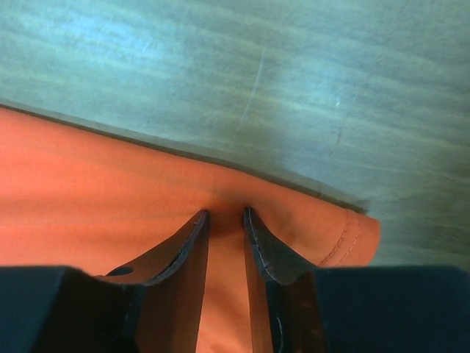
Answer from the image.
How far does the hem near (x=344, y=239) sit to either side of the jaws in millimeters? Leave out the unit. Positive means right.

61

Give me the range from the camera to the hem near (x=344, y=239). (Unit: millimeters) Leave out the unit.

148

